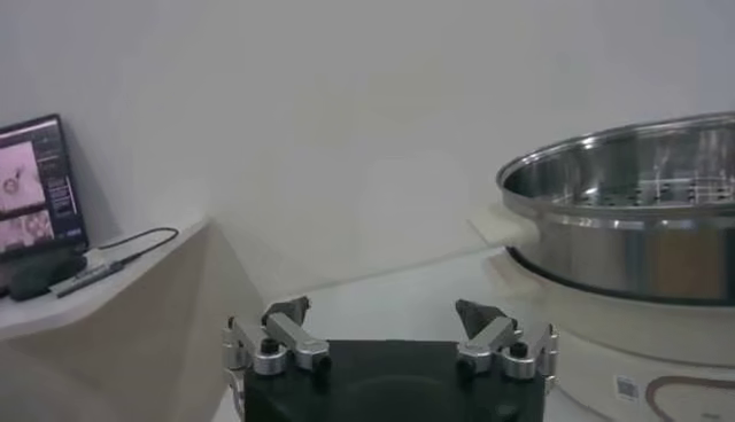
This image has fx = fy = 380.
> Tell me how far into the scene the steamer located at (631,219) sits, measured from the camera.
about 0.27 meters
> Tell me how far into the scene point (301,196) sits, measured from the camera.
about 0.72 meters
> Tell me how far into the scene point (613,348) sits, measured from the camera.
about 0.32 meters
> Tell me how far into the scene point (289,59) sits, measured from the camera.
about 0.66 meters
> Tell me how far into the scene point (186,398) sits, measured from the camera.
about 0.85 meters
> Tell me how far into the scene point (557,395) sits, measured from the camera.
about 0.40 meters
